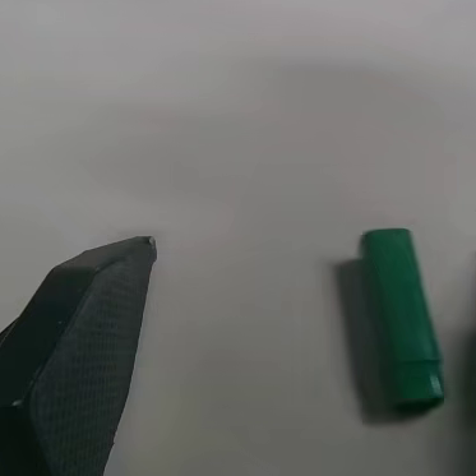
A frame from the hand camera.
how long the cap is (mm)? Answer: It measures roughly 34 millimeters.
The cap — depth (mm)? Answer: 88 millimeters or so.
